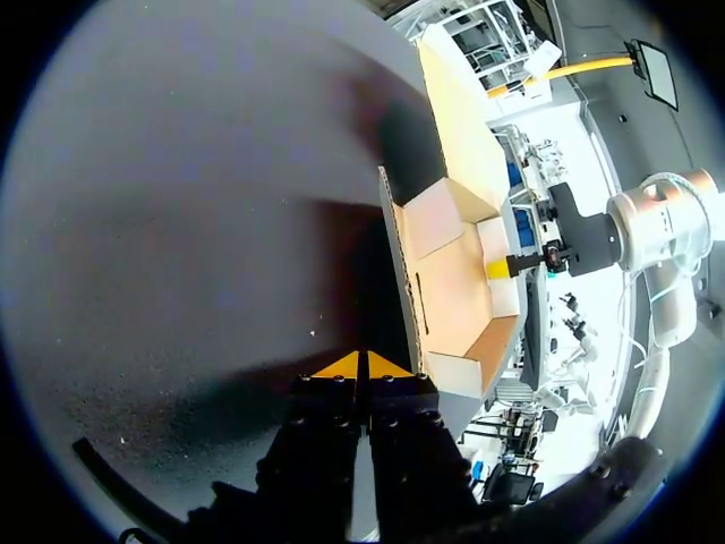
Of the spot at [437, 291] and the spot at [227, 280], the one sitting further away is the spot at [437, 291].
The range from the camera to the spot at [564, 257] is 19.6 cm.
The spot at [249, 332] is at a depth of 8.3 cm.
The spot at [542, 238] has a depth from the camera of 321.3 cm.
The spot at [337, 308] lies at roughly 11.5 cm from the camera.
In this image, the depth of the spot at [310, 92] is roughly 12.4 cm.
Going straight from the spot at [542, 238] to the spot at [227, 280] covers 440.1 cm.
